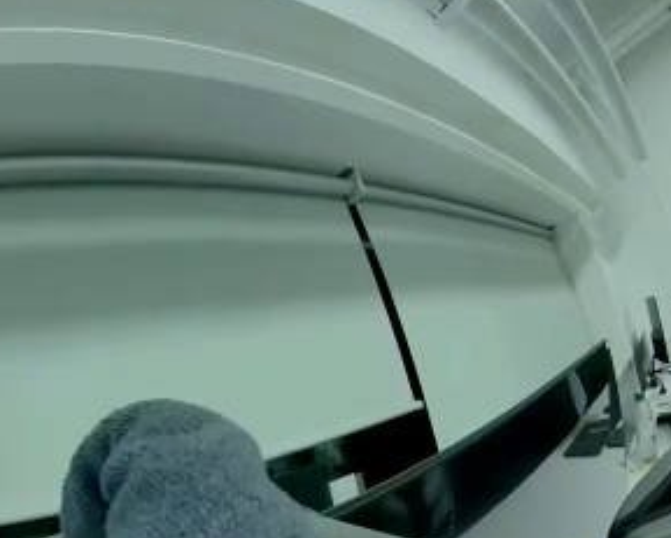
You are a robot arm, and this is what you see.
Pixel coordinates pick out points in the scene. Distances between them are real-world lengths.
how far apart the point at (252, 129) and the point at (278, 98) ~8.2 cm
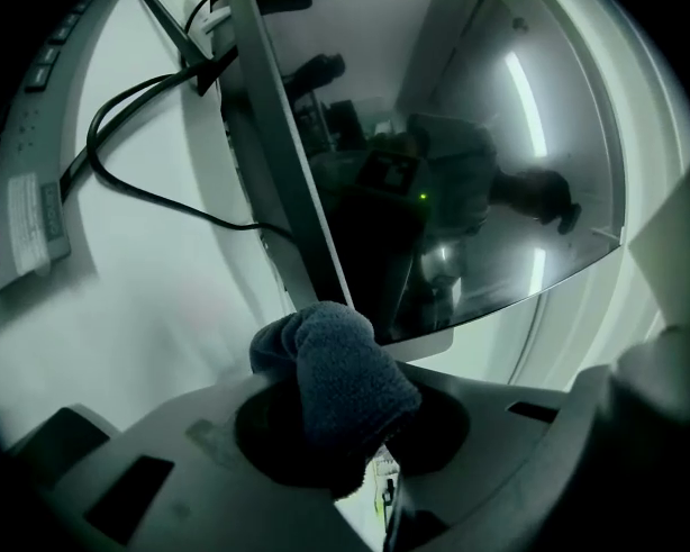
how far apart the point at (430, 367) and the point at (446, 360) ~8.0 cm
